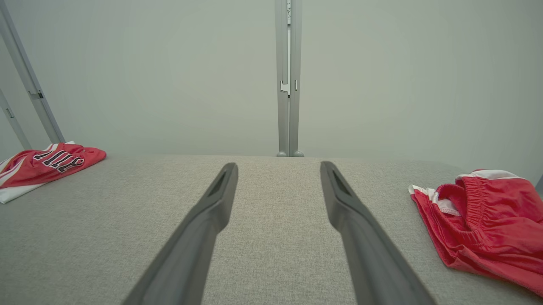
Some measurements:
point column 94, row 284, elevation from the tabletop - 0.000 metres.
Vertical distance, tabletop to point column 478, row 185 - 0.051 metres.
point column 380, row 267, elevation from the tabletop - 0.162 metres.
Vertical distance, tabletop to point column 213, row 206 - 0.164 metres.
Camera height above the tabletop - 0.217 metres.
